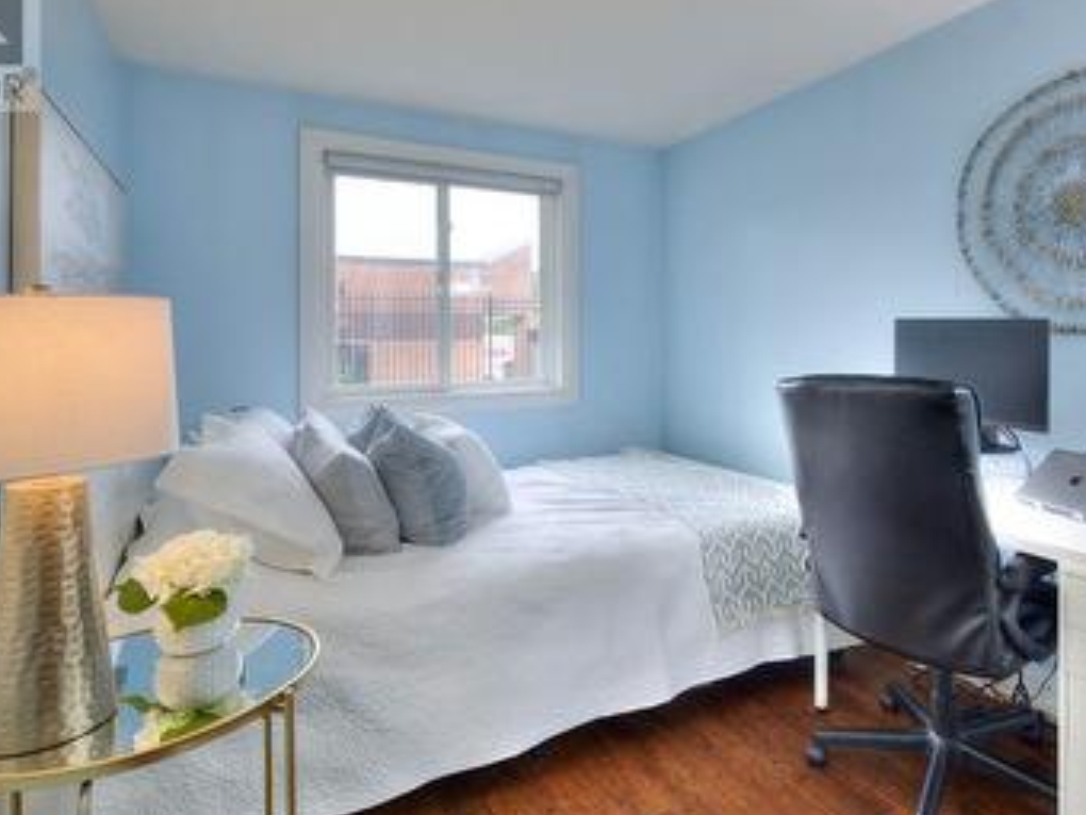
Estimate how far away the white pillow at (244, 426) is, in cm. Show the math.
Edges: (199, 420), (294, 430)
Real size ≈ 31.6 cm
Apparent size = √((294 - 199)² + (430 - 420)²) = 96 px
Focal length ≈ 710 px
Distance from the camera = focal length × real size / apparent size = 710 × 31.6 / 96 = 233.7 cm
